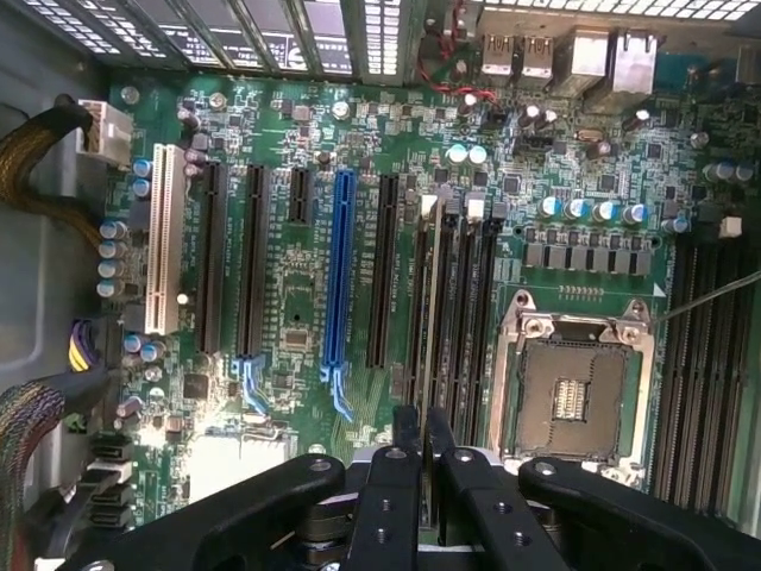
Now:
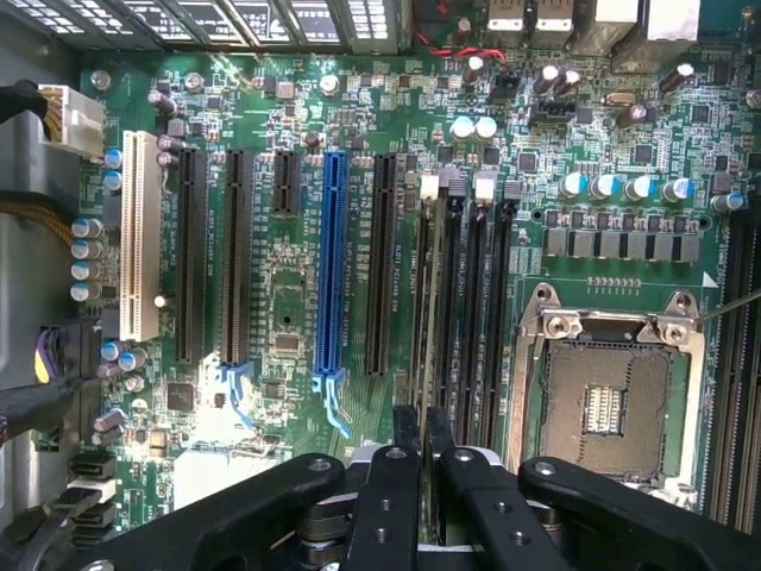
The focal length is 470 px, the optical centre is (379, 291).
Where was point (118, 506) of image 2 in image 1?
[133, 487]
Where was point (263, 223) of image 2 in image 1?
[277, 230]
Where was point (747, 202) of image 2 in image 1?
[690, 226]
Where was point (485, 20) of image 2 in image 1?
[479, 63]
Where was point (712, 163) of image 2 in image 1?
[663, 192]
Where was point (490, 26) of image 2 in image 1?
[483, 69]
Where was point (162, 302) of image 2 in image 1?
[185, 300]
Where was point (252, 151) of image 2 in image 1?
[269, 166]
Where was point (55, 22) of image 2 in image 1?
[95, 43]
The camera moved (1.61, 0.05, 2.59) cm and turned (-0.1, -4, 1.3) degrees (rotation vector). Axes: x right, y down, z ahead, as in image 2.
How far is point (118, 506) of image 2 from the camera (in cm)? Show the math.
Match in image 1: (133, 487)
Lens distortion: small
Corrected for the turn = (133, 487) rotated by (0.1, 4, -1.3) degrees = (178, 485)
Shift in x = 178 − 118 = 60 px
Pixels from centre = 178 − 379 = -201 px
Depth = (focal length × move right − pixels from centre × move ahead) ÷ shift = (470 × 1.61 − (-201) × 2.59) ÷ 60 = (756.7 − (-520.59)) ÷ 60 = 1277.29 ÷ 60 = 21.3 cm
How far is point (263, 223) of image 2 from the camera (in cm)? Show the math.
Match in image 1: (277, 230)
Lens distortion: small
Corrected for the turn = (277, 230) rotated by (0.1, 4, -1.3) degrees = (310, 232)
Shift in x = 310 − 263 = 47 px
Pixels from centre = 310 − 379 = -69 px
Depth = (focal length × move right − pixels from centre × move ahead) ÷ shift = (470 × 1.61 − (-69) × 2.59) ÷ 47 = (756.7 − (-178.71)) ÷ 47 = 935.41 ÷ 47 = 19.9 cm
